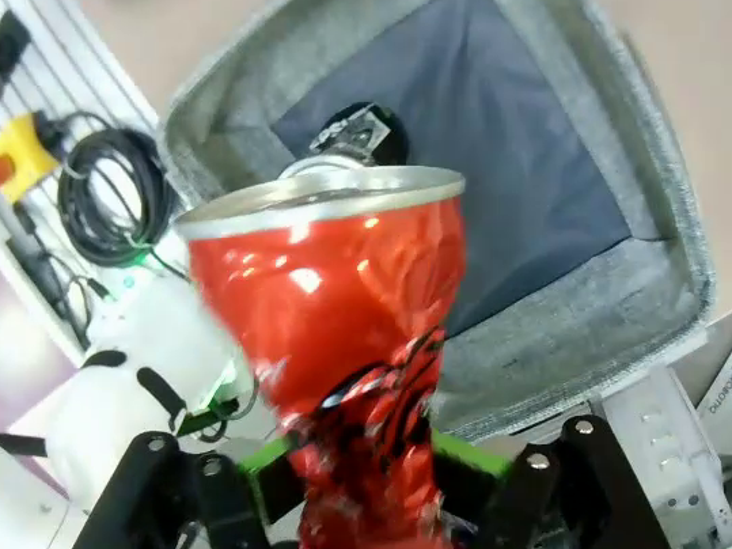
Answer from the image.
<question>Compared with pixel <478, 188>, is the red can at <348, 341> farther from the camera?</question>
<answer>No.</answer>
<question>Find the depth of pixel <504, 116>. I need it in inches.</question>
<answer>11.2 inches.</answer>
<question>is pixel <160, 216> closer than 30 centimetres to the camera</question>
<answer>No.</answer>
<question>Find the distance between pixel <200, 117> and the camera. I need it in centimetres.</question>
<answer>25.7 centimetres.</answer>
